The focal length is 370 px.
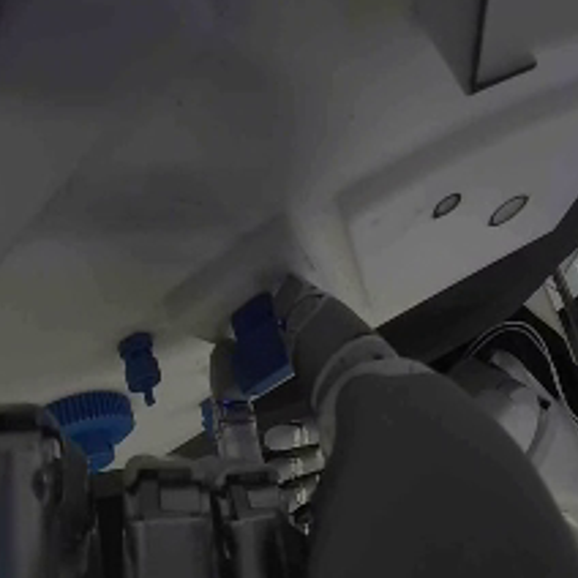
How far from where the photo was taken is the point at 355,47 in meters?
0.079

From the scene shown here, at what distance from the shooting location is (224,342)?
0.156 m

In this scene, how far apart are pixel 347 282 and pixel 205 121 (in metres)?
0.112

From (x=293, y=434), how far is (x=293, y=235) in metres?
0.184

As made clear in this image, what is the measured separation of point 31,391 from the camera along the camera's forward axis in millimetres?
123

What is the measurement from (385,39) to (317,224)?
60 mm

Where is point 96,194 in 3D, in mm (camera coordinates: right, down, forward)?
(-41, -18, 76)

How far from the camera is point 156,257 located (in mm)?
107

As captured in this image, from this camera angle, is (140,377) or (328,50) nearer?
(328,50)

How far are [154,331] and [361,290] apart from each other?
103 millimetres

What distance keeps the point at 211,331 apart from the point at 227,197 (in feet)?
0.179

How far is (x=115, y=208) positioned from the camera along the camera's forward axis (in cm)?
8.4

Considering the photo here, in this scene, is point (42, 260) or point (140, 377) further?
point (140, 377)

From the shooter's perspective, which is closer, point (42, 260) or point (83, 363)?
point (42, 260)

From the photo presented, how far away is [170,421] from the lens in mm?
240

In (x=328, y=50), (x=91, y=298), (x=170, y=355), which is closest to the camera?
(x=328, y=50)

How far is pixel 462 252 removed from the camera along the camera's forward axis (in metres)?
0.201

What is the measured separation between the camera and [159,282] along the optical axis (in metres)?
0.118

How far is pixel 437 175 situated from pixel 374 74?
49 millimetres

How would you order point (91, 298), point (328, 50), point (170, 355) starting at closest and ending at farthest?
point (328, 50)
point (91, 298)
point (170, 355)

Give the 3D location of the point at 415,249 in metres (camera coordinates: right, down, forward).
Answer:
(0.059, -0.017, 0.169)

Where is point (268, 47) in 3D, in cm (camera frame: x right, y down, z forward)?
(-0.4, -3.8, 7.0)

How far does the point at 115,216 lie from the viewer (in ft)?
0.280
